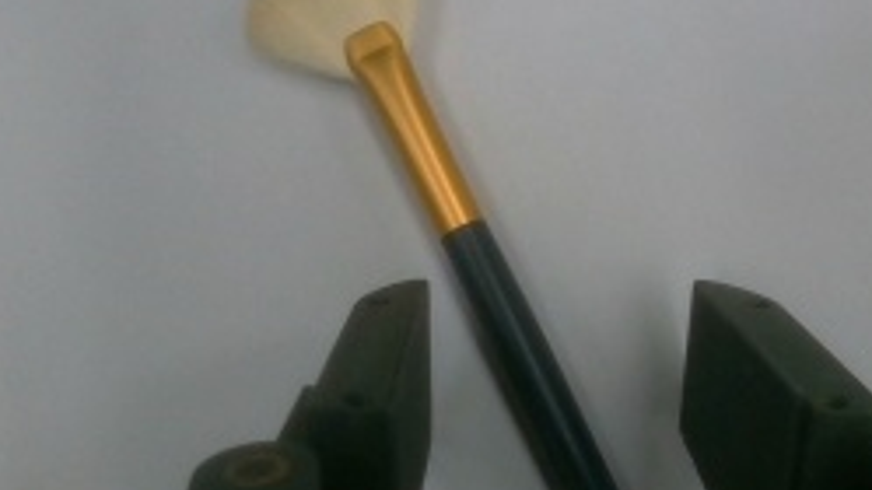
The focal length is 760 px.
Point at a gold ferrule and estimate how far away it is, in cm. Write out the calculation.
Location: (379, 61)
Edges: (363, 29), (460, 223)
Span in pixels = sqrt((460 - 363)**2 + (223 - 29)**2) = 217 px
Physical span ~ 3.5 cm
Distance from the camera = focal length * physical span / span in pixels = 760 * 3.5 / 217 = 12.3 cm
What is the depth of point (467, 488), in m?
0.12
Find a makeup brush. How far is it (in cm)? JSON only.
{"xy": [334, 5], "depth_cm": 12.0}
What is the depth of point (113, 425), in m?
0.12
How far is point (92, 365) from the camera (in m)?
0.12
